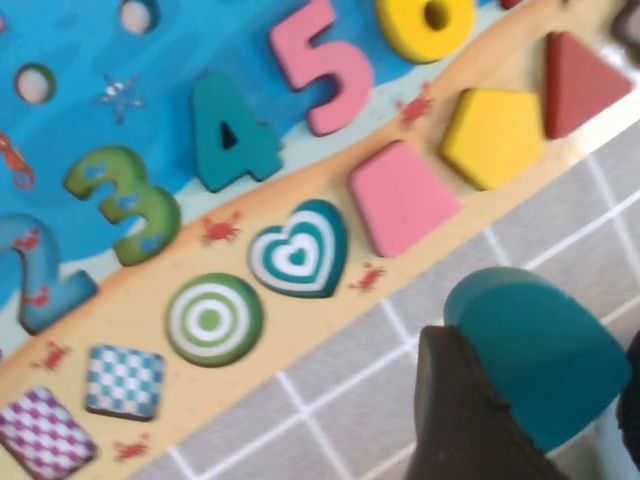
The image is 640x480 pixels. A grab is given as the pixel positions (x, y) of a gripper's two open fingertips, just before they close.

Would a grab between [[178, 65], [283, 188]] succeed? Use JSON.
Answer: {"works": true}

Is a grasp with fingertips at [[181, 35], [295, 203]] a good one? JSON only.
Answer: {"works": true}

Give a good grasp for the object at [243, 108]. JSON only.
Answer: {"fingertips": [[159, 54], [297, 199]]}

